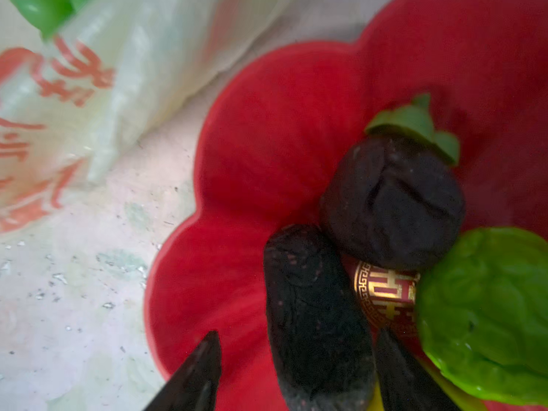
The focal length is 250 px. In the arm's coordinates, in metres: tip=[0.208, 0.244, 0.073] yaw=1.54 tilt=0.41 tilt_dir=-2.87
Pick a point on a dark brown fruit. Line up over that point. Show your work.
Dark brown fruit: pixel (317, 325)
Where the gripper would land: (295, 326)
Offset right in the image ≈ 0.009 m
Offset up in the image ≈ 0.000 m
Image right, in the arm's axes = (cos(yaw), sin(yaw)) = (cos(1.54), sin(1.54)) = (0.031, 1.000)
Image up, in the arm's axes = (-sin(yaw), cos(yaw)) = (-1.000, 0.031)
Move = offset right * image right + offset up * image up = 0.009 * (0.031, 1.000) + 0.000 * (-1.000, 0.031) = (0.000, 0.009) m
Target = tip + move = (0.208, 0.244) + (0.000, 0.009) = (0.208, 0.253) m
Length of the move = sqrt(0.000^2 + 0.009^2) = 0.009 m
Lined up before the move (within 0.02 m)? 0.009 < 0.02, so yes
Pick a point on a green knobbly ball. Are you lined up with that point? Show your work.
Green knobbly ball: pixel (530, 334)
Where the gripper would land: (295, 326)
Offset right in the image ≈ 0.081 m
Offset up in the image ≈ 0.008 m, after correcting for the viewing angle (in raw pixels, the point is below the landing spot)
Image right, in the arm's axes = (cos(yaw), sin(yaw)) = (cos(1.54), sin(1.54)) = (0.031, 1.000)
Image up, in the arm's axes = (-sin(yaw), cos(yaw)) = (-1.000, 0.031)
Move = offset right * image right + offset up * image up = 0.081 * (0.031, 1.000) + 0.008 * (-1.000, 0.031) = (-0.005, 0.081) m
Target = tip + move = (0.208, 0.244) + (-0.005, 0.081) = (0.203, 0.325) m
Length of the move = sqrt((-0.005)^2 + 0.081^2) = 0.081 m
Lined up (within 0.02 m)? 0.081 >= 0.02, so no
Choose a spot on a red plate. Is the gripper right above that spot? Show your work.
Red plate: pixel (483, 37)
Where the gripper would land: (295, 326)
Offset right in the image ≈ 0.075 m
Offset up in the image ≈ 0.110 m
Image right, in the arm's axes = (cos(yaw), sin(yaw)) = (cos(1.54), sin(1.54)) = (0.031, 1.000)
Image up, in the arm's axes = (-sin(yaw), cos(yaw)) = (-1.000, 0.031)
Move = offset right * image right + offset up * image up = 0.075 * (0.031, 1.000) + 0.110 * (-1.000, 0.031) = (-0.108, 0.078) m
Target = tip + move = (0.208, 0.244) + (-0.108, 0.078) = (0.100, 0.322) m
Length of the move = sqrt((-0.108)^2 + 0.078^2) = 0.133 m
Lined up (within 0.02 m)? 0.133 >= 0.02, so no
